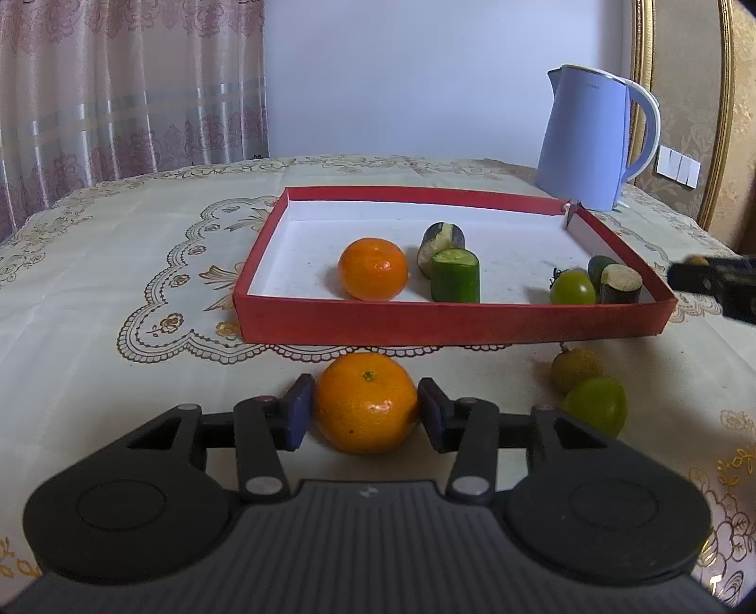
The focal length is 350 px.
Sweeping across the image from its right edge, which of the blue kettle at (584, 152) or the orange at (366, 397) would the gripper draw level with first?
Answer:
the blue kettle
Packing a shelf left to right in the order shown in the photo, does the green fruit at (597, 401) go in before or after the orange at (366, 397)?
Answer:
after
If every pixel's y were replaced by height minus y, which side would the blue kettle at (584, 152) land on, left or right?
Answer:
right
